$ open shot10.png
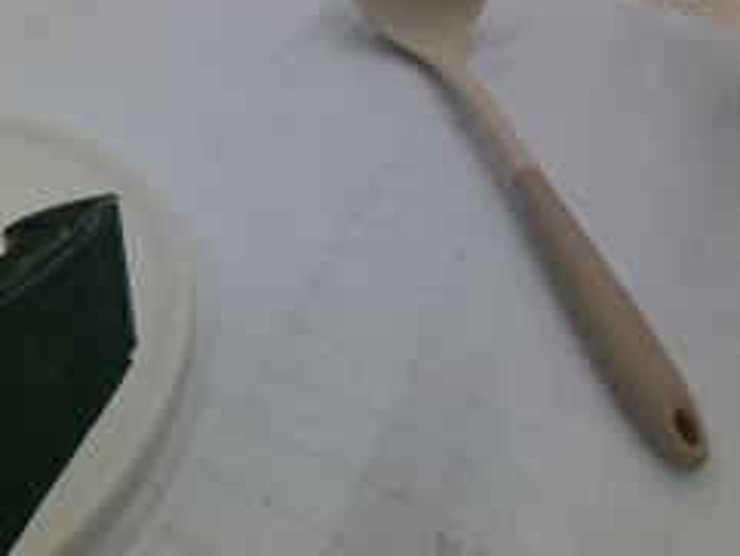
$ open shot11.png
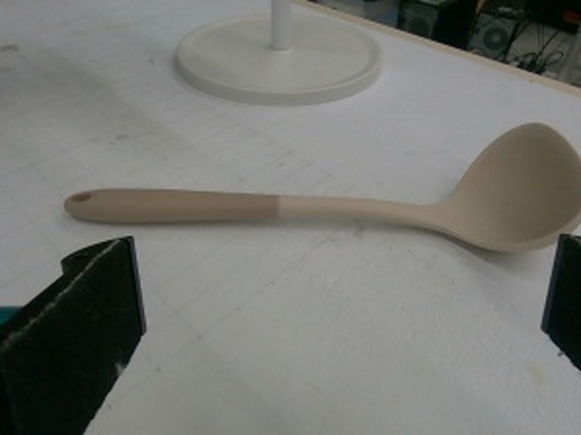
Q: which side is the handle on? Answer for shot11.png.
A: Left
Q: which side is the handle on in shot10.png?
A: Right
